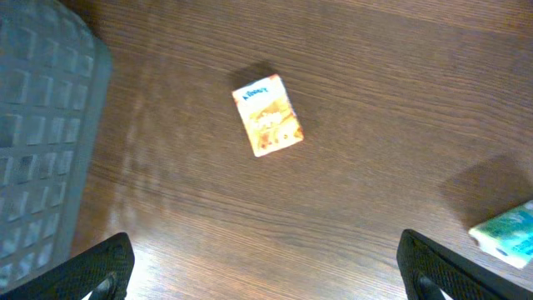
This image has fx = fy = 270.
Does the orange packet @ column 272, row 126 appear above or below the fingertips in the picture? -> Above.
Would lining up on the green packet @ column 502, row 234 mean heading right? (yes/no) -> Yes.
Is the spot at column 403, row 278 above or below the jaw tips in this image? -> Below.
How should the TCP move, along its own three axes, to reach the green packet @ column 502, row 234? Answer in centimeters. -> right: 21.8, down: 10.6 and forward: 11.8
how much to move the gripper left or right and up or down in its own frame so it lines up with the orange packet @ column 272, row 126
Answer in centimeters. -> right: 0.6 and down: 2.9
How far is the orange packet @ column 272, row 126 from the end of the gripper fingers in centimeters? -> 19.5
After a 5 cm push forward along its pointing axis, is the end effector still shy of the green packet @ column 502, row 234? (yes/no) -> Yes.
